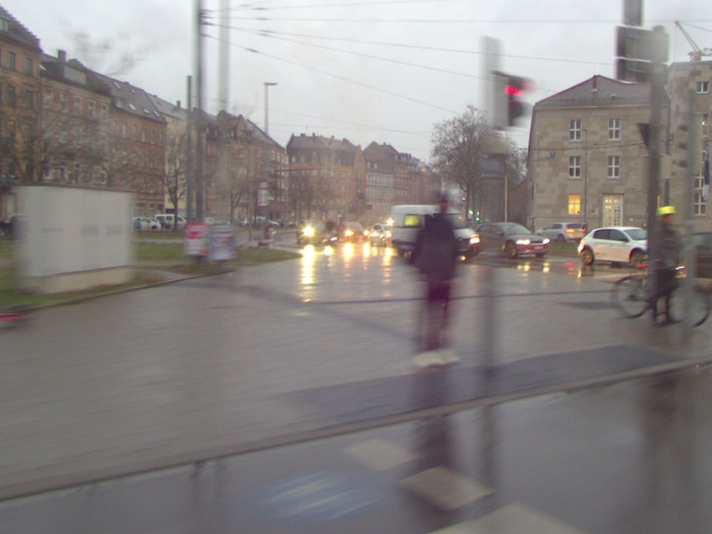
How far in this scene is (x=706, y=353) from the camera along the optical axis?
8335mm

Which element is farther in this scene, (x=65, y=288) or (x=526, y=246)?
(x=526, y=246)

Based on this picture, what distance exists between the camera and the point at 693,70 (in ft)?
199

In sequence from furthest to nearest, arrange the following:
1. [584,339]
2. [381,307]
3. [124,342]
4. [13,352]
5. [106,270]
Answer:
[106,270], [381,307], [584,339], [124,342], [13,352]

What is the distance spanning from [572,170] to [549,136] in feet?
12.8

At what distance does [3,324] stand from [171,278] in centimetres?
655

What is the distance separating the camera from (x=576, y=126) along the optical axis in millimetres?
64986

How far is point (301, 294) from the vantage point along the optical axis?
12399 millimetres

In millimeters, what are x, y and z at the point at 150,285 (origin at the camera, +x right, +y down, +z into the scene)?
(-4112, 350, 13409)

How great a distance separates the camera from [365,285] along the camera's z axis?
47.9 ft

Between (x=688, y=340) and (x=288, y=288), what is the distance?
7.43 meters

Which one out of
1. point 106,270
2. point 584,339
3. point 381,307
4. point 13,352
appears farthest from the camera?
point 106,270

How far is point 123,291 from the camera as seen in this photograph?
1235 centimetres

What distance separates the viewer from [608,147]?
6429 centimetres

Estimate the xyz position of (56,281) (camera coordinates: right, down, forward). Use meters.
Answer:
(-5.12, 0.23, 11.40)

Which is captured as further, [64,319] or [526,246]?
[526,246]

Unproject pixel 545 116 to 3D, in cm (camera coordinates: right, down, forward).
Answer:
(1869, -1429, 6549)

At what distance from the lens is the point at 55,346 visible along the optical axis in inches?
287

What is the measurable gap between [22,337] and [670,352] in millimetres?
7727

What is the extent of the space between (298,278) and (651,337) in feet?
28.3

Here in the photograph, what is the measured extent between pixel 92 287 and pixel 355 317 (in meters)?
5.17

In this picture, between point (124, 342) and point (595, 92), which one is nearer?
point (124, 342)

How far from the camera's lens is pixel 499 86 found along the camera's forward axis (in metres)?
7.19
